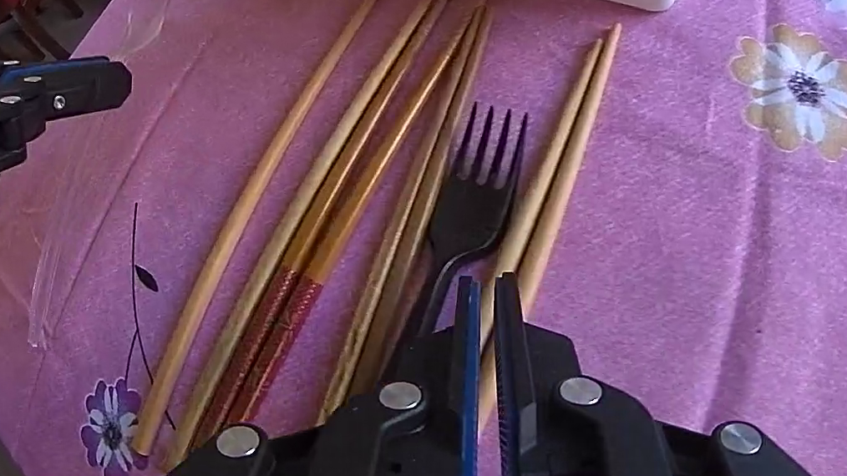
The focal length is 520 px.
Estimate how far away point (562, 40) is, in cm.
20.5
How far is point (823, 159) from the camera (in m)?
0.160
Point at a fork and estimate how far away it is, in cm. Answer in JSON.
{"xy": [470, 216], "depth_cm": 17.3}
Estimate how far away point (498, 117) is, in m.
0.193
